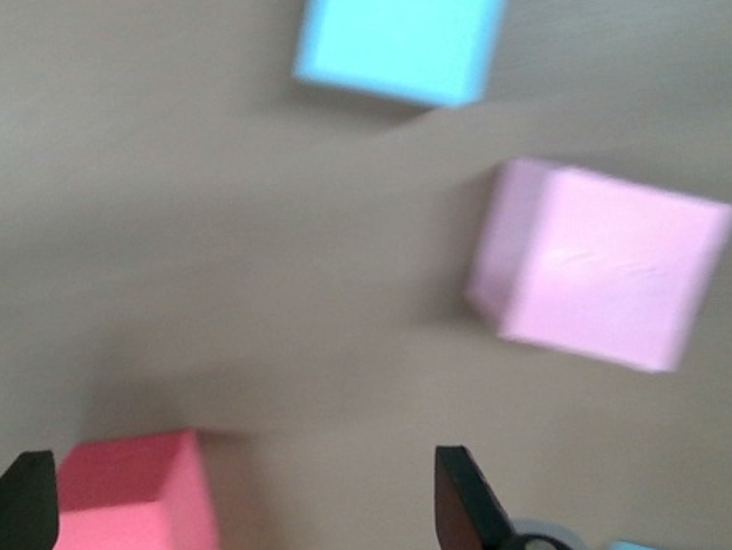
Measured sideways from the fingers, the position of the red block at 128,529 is 5.2cm left.
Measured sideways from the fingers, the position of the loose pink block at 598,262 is 12.1cm right.
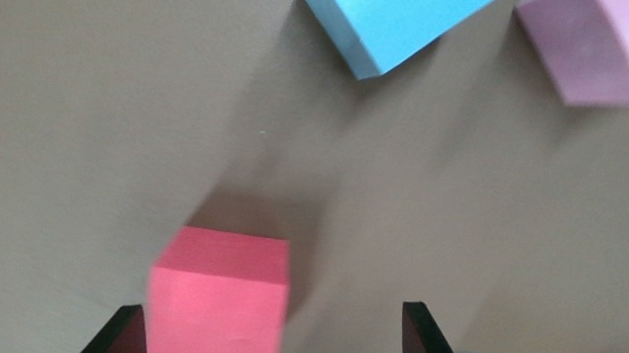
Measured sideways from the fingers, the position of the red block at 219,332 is 2.6cm left.
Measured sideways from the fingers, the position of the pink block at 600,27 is 14.4cm right.
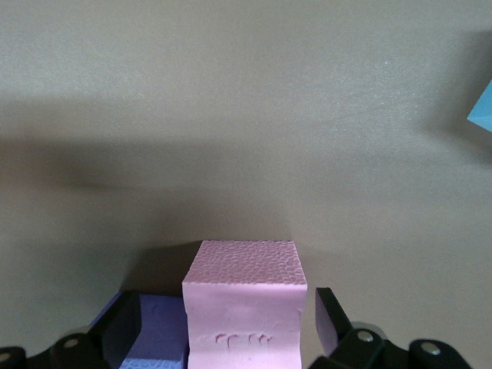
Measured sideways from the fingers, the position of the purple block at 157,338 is 3.9cm left.
